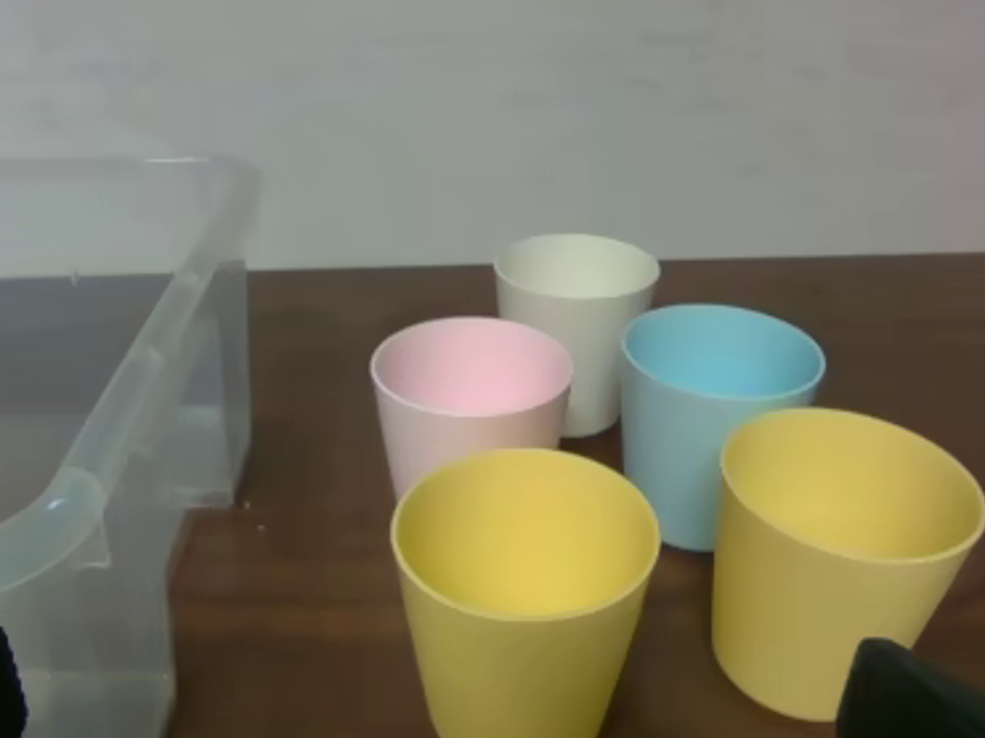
Tell me the actual length of the yellow cup seen at column 853, row 521. In inches, please.
3.9 in
What's the range from the camera to the yellow cup seen at column 853, row 521 in inches?
11.7 in
